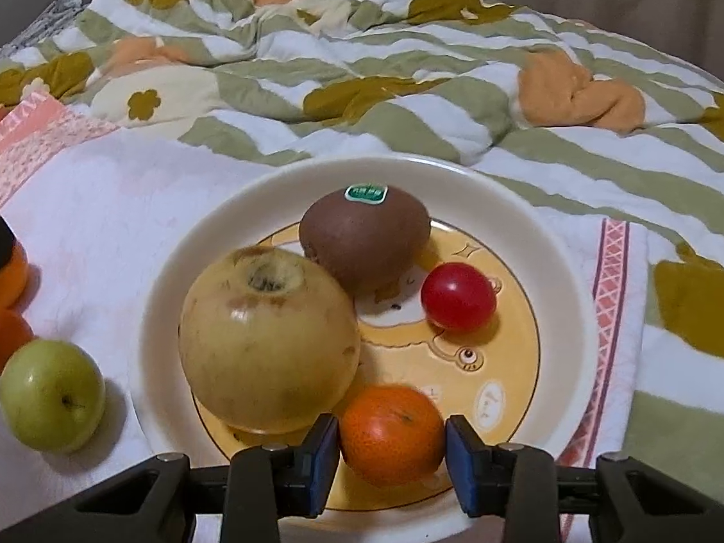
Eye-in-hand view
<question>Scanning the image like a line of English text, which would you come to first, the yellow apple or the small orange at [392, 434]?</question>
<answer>the yellow apple</answer>
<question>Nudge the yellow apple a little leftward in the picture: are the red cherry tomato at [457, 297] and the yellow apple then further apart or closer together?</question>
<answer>further apart</answer>
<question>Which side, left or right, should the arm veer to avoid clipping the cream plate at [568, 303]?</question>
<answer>left</answer>
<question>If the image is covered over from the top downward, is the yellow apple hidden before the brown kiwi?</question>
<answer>no</answer>
